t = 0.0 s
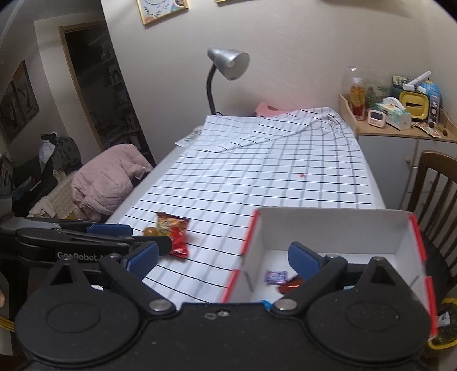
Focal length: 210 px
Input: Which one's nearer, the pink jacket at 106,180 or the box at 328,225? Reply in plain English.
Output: Should be the box.
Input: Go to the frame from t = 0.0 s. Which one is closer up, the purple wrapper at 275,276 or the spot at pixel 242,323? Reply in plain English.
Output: That would be the spot at pixel 242,323.
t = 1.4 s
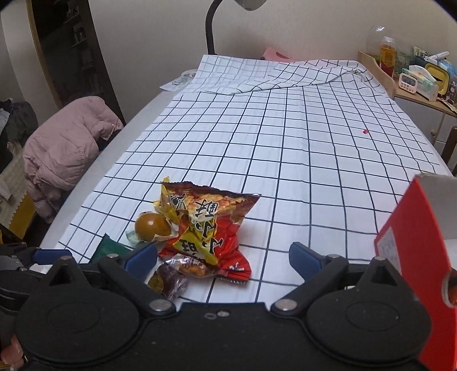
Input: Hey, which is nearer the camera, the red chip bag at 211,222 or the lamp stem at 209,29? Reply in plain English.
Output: The nearer one is the red chip bag.
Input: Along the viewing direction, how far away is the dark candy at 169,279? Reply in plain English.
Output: The dark candy at 169,279 sits about 18.9 centimeters away.
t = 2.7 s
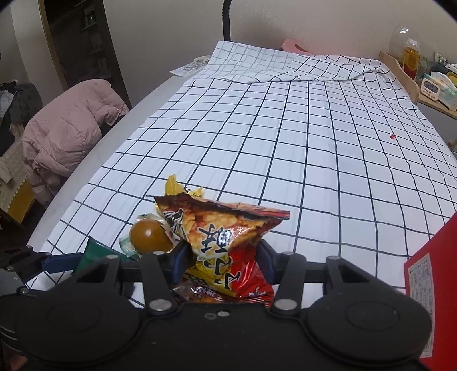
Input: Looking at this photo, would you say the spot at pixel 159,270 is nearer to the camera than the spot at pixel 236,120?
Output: Yes
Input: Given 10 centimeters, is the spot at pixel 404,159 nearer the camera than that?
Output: No
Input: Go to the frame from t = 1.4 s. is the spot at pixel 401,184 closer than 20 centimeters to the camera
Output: No
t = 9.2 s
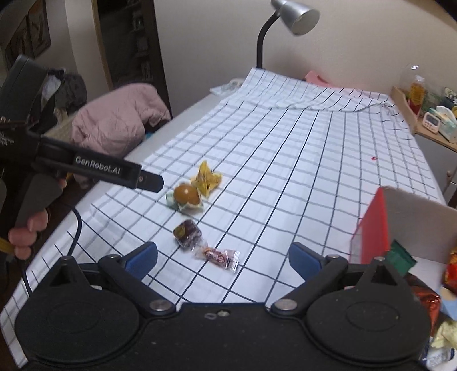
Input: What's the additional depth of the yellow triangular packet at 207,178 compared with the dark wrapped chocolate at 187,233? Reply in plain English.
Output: Close to 7.3 centimeters.
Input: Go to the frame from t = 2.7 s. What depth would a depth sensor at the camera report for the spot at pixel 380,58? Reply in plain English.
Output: 56.7 centimeters from the camera.
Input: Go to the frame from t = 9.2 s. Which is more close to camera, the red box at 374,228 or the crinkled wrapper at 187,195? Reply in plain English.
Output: the red box
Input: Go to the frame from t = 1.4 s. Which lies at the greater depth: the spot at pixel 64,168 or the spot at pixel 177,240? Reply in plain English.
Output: Looks like the spot at pixel 64,168.
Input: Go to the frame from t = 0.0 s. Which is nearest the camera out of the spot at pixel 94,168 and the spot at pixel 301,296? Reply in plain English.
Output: The closer one is the spot at pixel 301,296.
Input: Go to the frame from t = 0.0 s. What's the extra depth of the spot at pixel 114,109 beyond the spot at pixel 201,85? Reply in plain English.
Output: The spot at pixel 114,109 is 203.3 centimeters farther back.
